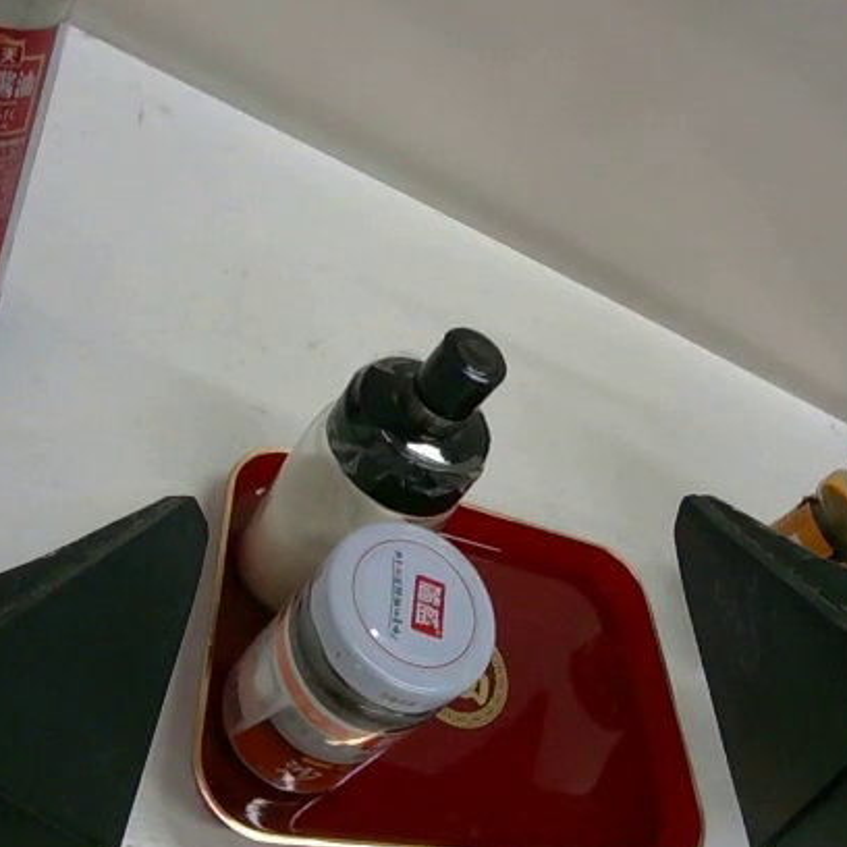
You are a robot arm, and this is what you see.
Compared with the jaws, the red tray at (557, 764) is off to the right.
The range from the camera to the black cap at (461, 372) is 26.3 centimeters.
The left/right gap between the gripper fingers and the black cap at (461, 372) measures 0.5 centimeters right.
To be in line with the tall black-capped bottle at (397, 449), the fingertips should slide 1.7 centimeters left.
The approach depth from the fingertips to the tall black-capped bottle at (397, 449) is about 8.4 centimeters.
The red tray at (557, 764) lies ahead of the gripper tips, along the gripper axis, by 3.2 centimeters.
